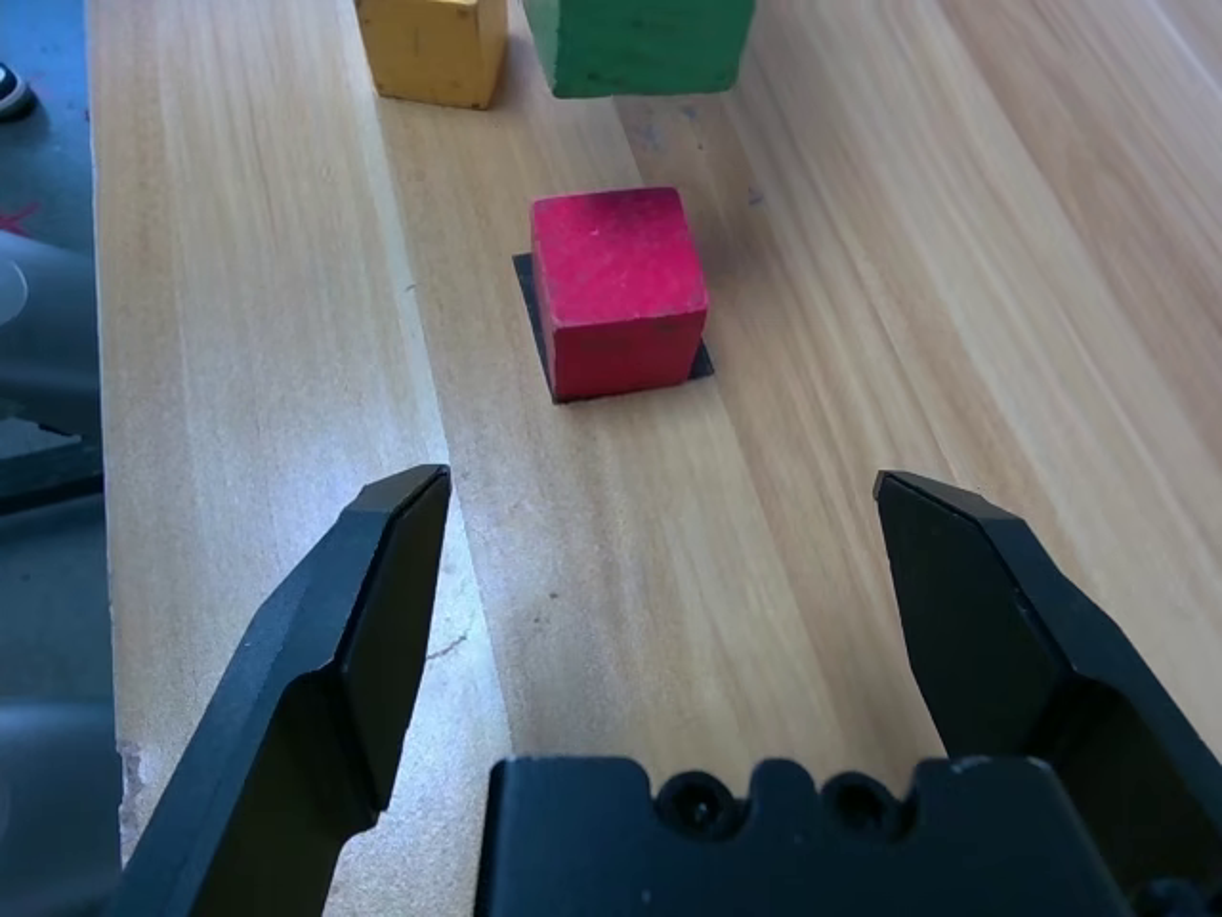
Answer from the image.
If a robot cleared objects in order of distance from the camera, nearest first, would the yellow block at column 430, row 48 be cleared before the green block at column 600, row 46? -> no
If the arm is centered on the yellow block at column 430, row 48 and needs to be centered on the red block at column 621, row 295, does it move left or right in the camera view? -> right
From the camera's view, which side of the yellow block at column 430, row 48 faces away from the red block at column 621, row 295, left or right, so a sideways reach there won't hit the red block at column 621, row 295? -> left
